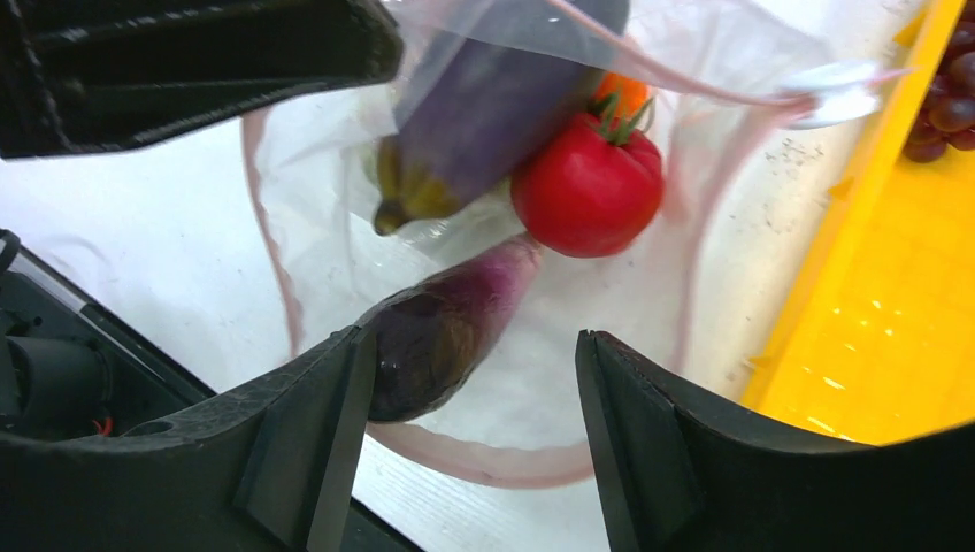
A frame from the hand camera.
Operator: Pushing it away from the image centre, which direction does the yellow tray near 865,365 go: left or right?
Robot: right
Operator: Which way should the gripper drift, right or left, to steer clear of the yellow tray near 865,365?
Robot: left
